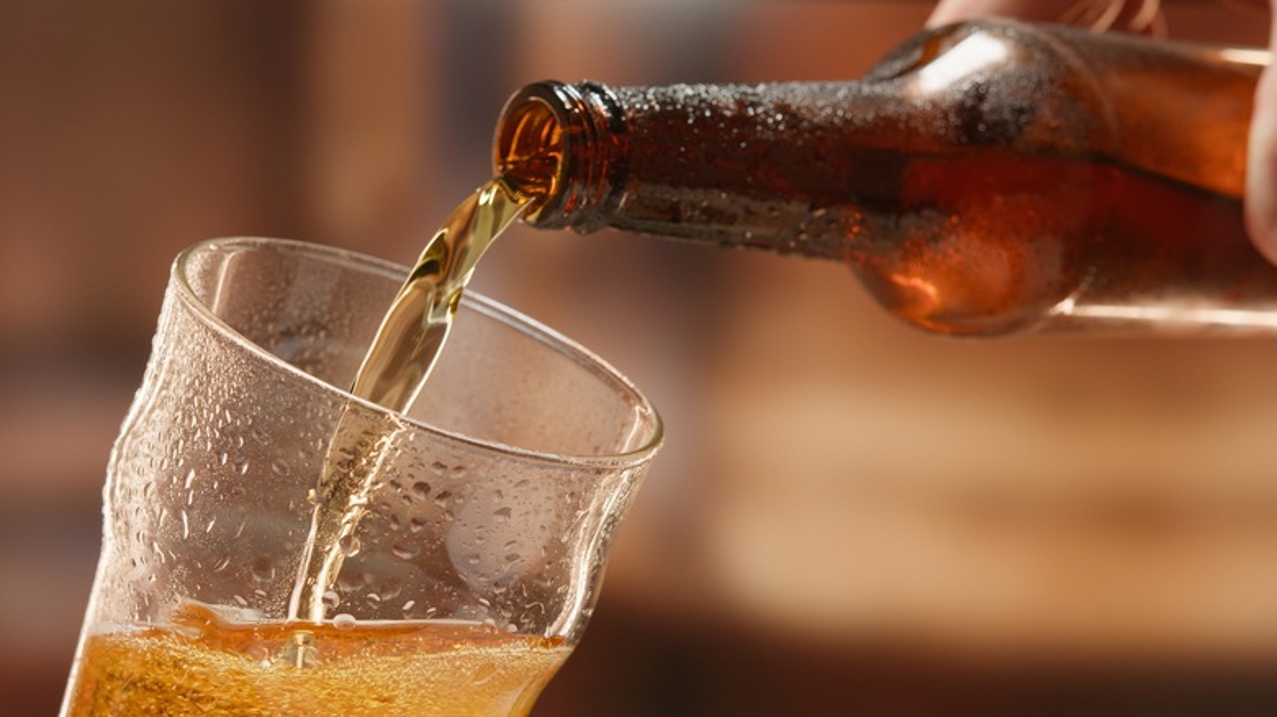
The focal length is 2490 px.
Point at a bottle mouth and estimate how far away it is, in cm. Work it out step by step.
Location: (560, 151)
Edge pixels: (552, 81), (568, 226)
Span in the image = sqrt((568 - 552)**2 + (226 - 81)**2) = 146 px
Real span ~ 2.5 cm
Distance from the camera = focal length * real span / span in the image = 2490 * 2.5 / 146 = 42.6 cm
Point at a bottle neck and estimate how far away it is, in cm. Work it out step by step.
Location: (704, 161)
Edge pixels: (495, 154), (920, 148)
Span in the image = sqrt((920 - 495)**2 + (154 - 148)**2) = 425 px
Real span ~ 7.6 cm
Distance from the camera = focal length * real span / span in the image = 2490 * 7.6 / 425 = 44.5 cm
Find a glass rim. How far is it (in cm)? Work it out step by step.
Location: (475, 305)
Edge pixels: (175, 261), (662, 437)
Span in the image = sqrt((662 - 175)**2 + (437 - 261)**2) = 518 px
Real span ~ 8.8 cm
Distance from the camera = focal length * real span / span in the image = 2490 * 8.8 / 518 = 42.3 cm
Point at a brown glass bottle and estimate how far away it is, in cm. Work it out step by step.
Location: (940, 179)
Edge pixels: (495, 153), (1241, 192)
Span in the image = sqrt((1241 - 495)**2 + (192 - 153)**2) = 747 px
Real span ~ 14.7 cm
Distance from the camera = focal length * real span / span in the image = 2490 * 14.7 / 747 = 49.0 cm
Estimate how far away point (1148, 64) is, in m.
0.508
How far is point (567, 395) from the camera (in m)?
0.425
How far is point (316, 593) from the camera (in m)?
0.374
